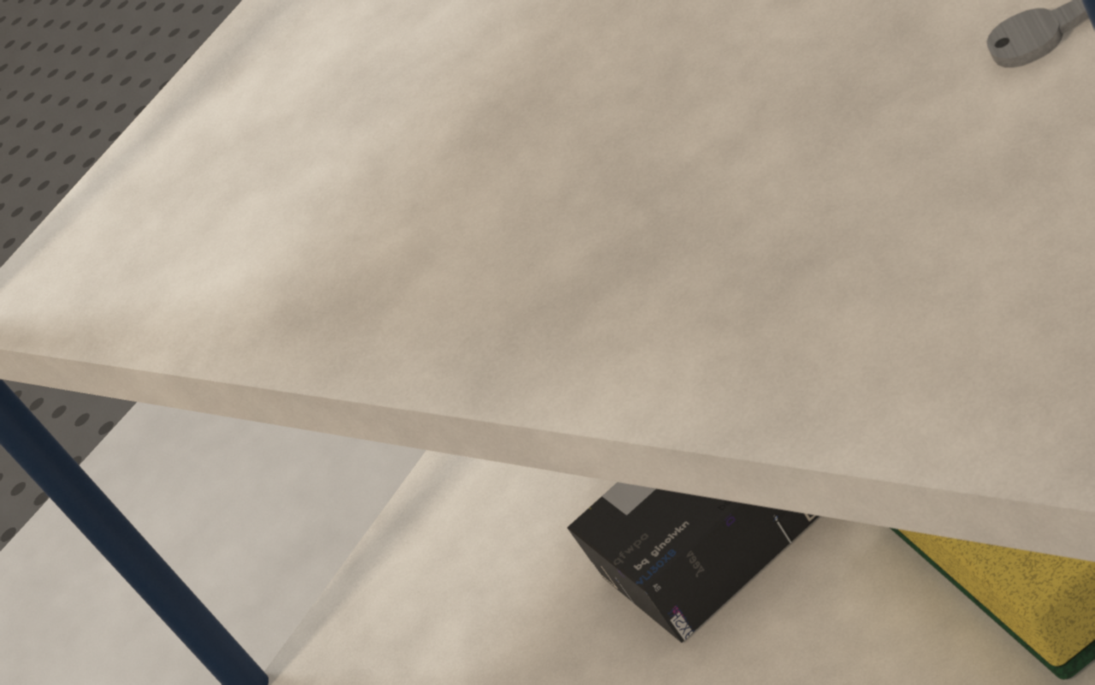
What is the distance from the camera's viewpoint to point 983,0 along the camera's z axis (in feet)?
1.829

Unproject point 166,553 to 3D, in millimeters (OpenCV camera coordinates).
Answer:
(-172, 95, 952)

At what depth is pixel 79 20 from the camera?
337.9cm

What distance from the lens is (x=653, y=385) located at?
0.508 metres

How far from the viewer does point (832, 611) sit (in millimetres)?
706

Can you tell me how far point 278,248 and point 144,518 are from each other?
0.368 meters

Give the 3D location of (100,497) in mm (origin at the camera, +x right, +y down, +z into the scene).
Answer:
(-161, 56, 760)

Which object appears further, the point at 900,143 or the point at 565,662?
the point at 565,662

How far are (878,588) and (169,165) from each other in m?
0.280

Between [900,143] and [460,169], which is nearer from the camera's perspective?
[900,143]

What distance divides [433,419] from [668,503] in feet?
0.680

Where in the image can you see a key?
(1032,33)

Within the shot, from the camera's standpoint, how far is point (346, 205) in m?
0.645

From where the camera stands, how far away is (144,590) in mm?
781

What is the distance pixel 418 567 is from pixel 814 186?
34.2cm

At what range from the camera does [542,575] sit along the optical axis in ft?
2.592

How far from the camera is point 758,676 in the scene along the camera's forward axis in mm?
701

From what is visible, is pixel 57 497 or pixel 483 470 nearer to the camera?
pixel 57 497
